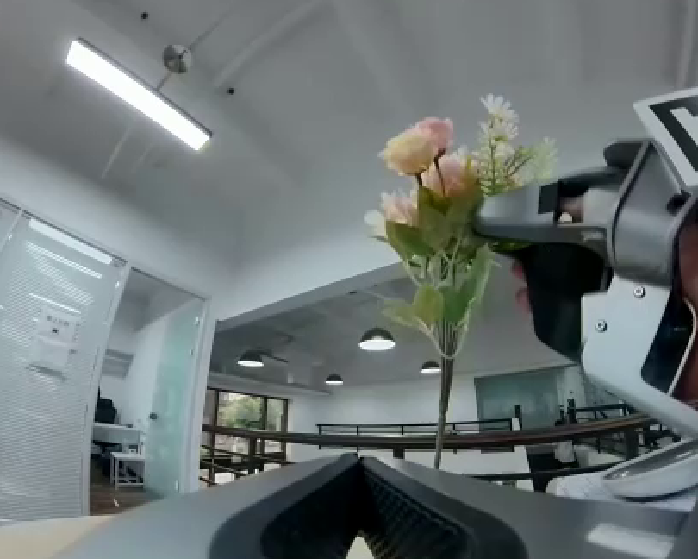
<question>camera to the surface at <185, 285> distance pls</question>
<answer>around 2.61 m</answer>
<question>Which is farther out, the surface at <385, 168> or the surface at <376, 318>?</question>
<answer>the surface at <376, 318></answer>
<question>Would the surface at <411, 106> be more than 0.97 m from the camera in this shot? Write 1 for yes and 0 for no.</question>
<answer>1</answer>
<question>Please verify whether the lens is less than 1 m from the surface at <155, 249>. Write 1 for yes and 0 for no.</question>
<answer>0</answer>
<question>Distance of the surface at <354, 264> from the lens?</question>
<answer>around 2.09 m</answer>
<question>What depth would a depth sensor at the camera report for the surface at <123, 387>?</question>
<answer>around 3.69 m</answer>
